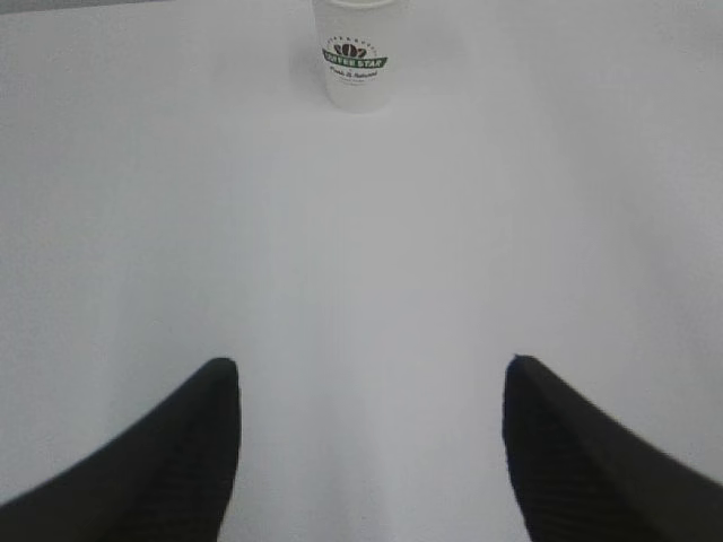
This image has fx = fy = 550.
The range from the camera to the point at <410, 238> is 42.4 cm.
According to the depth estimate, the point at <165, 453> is 8.1 cm from the camera.
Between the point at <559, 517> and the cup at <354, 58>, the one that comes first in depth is the point at <559, 517>.
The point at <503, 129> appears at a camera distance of 49.0 cm.
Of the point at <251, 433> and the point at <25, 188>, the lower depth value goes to the point at <251, 433>.
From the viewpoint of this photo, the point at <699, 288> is 40.0 cm away.
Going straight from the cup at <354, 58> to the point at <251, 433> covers 29.1 cm.
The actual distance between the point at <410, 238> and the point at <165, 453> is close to 35.1 cm.
